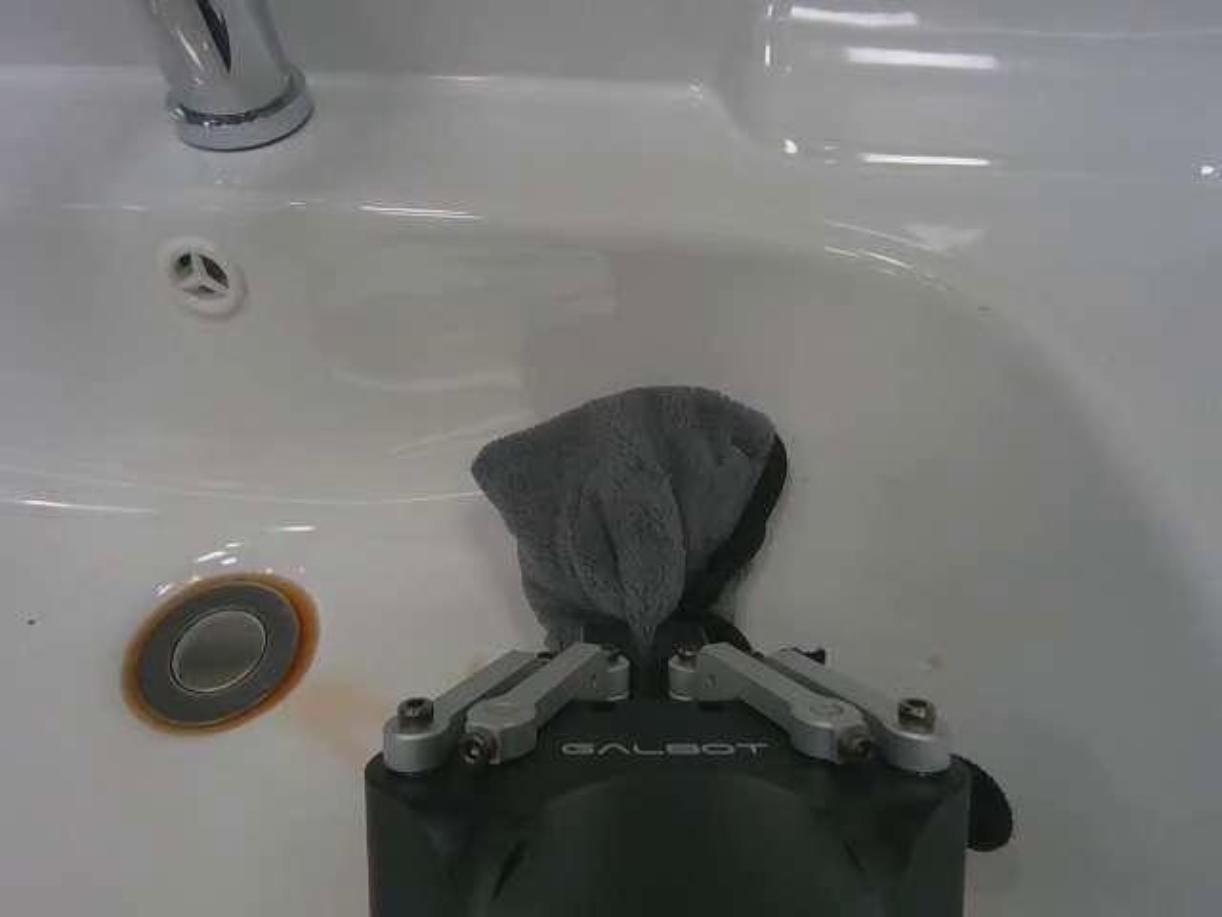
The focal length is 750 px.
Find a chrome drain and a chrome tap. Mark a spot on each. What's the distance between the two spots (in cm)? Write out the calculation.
Chrome drain: at (218, 650), depth ≈ 27.1 cm
Chrome tap: at (239, 96), depth ≈ 25.2 cm
Offset in the image plane ≈ 19.6 cm
Depth offset = 27.1 − 25.2 = 1.9 cm
Total distance = √(offset in the image plane² + depth offset²) = √(19.6² + 1.9²) = 19.7 cm
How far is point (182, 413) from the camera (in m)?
0.281
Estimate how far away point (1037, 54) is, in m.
0.243
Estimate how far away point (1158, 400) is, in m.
0.175
